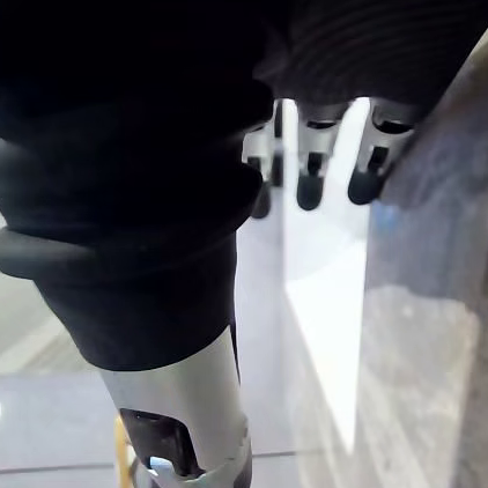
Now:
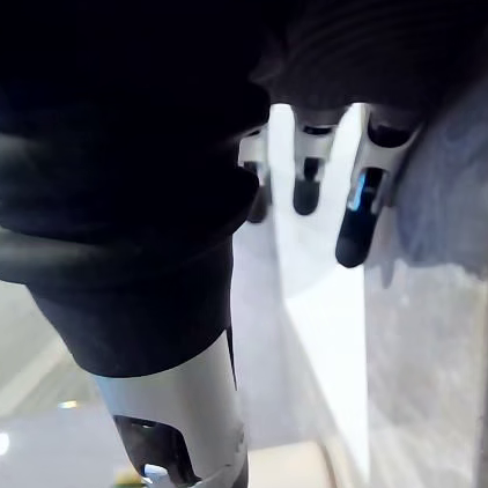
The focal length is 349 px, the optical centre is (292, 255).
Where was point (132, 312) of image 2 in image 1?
on the gripper
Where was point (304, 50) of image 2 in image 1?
on the gripper
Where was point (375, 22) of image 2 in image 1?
on the gripper
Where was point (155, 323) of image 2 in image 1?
on the gripper
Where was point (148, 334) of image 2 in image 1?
on the gripper
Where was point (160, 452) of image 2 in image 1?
on the gripper
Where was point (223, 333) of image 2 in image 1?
on the gripper
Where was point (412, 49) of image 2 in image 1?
on the gripper
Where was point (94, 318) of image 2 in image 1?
on the gripper
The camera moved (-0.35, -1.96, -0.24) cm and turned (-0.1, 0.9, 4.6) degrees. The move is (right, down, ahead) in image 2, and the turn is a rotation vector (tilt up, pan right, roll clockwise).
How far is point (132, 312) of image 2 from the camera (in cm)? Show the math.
Match in image 1: it moves with the camera, so can't triangulate
Depth by eye ~ 6.2 cm
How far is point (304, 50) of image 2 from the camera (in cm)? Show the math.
Match in image 1: it moves with the camera, so can't triangulate
Depth by eye ~ 6.7 cm
